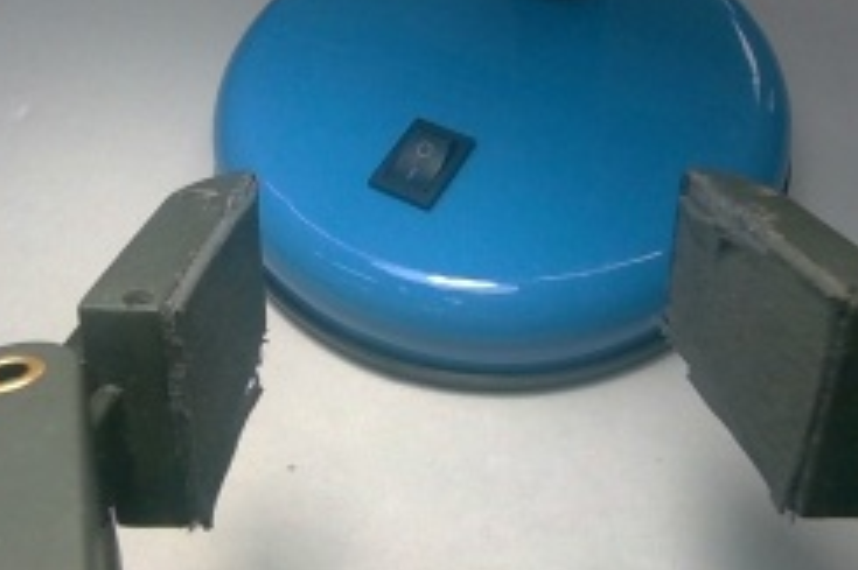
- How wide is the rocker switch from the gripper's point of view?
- 1.3 cm
